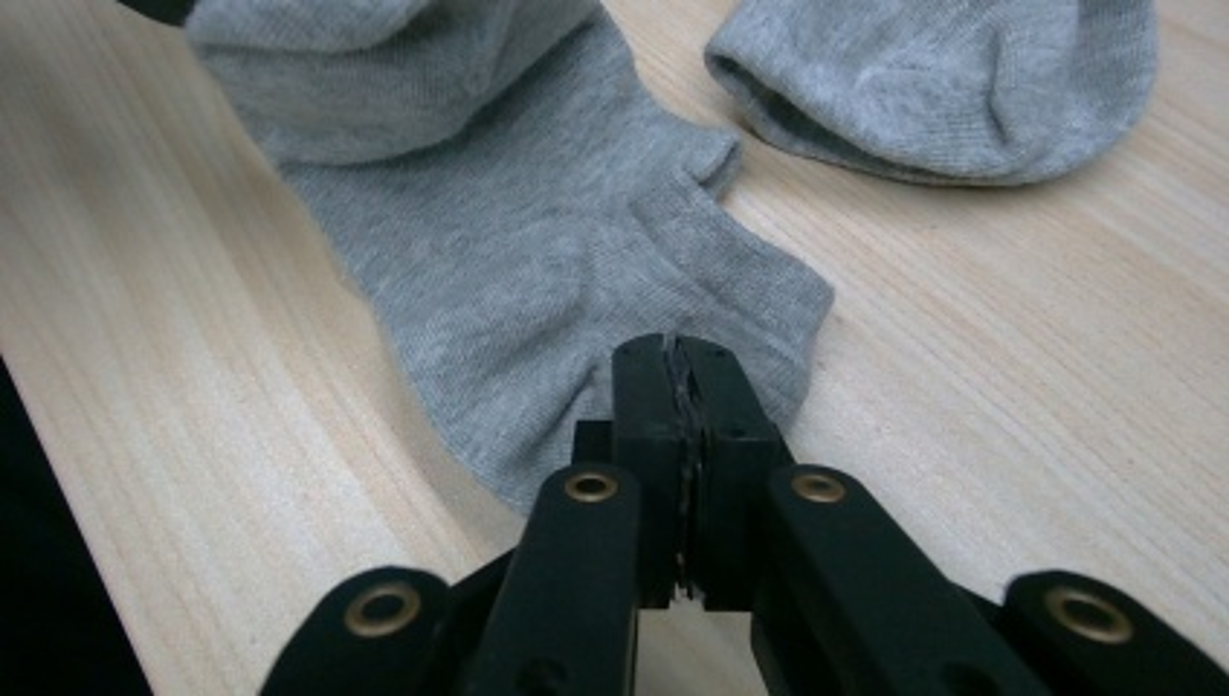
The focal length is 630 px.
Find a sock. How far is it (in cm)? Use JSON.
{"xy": [966, 94], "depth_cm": 12.5}
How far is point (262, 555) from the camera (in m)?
0.110
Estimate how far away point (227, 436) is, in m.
0.120
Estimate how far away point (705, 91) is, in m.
0.150
